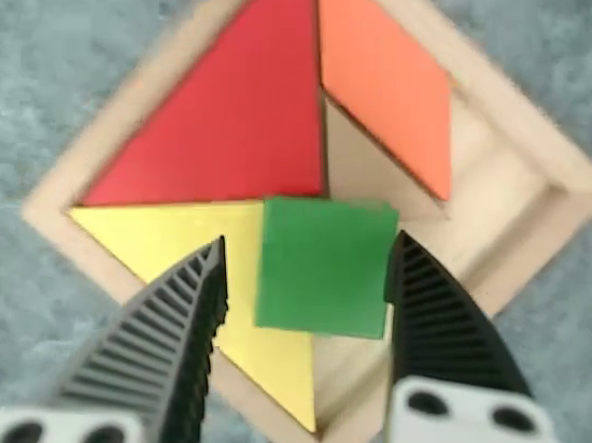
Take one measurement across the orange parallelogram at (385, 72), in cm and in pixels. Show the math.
True size ≈ 2.7 cm
Endpoints: (348, 112), (417, 41)
Size in pixels = sqrt((417 - 348)^2 + (112 - 41)^2) = 99 px
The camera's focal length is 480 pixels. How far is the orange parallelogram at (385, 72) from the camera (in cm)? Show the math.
Distance = focal length * true size / size in pixels = 480 * 2.7 / 99 = 13.1 cm
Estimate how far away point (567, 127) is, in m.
0.143
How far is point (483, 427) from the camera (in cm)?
6.9
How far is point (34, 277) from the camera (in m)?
0.152
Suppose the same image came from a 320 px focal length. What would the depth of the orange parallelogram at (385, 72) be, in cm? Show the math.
Distance = focal length * true size / size in pixels = 320 * 2.7 / 99 = 8.7 cm
